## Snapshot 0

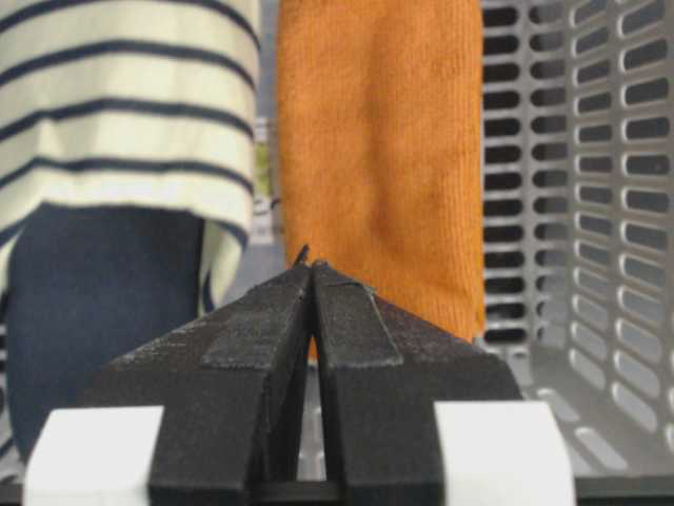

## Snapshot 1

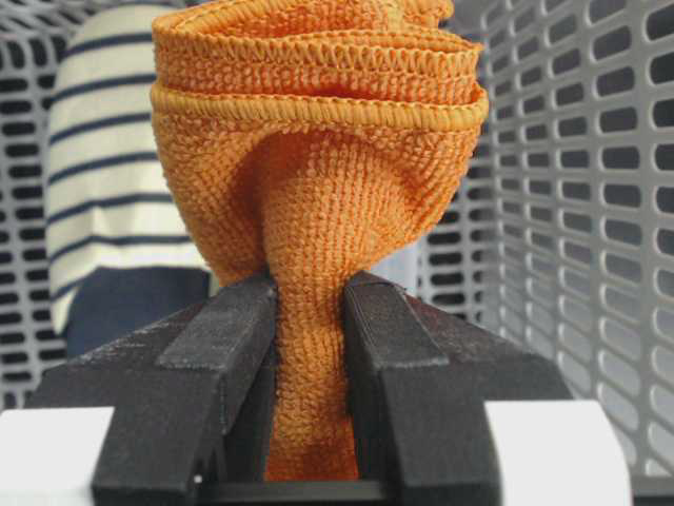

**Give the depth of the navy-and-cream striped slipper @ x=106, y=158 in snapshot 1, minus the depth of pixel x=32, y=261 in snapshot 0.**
4.8 cm.

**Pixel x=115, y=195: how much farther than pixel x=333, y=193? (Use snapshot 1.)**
16.4 cm.

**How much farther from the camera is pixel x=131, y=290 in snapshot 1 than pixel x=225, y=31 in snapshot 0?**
8.6 cm.

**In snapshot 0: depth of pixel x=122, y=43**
20.0 cm.

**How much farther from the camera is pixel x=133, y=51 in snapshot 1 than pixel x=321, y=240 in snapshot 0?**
5.1 cm.

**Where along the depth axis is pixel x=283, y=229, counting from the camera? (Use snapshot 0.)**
26.8 cm.

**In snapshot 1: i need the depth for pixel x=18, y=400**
44.0 cm.

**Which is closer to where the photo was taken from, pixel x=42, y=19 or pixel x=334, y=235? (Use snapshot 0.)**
Pixel x=42, y=19.

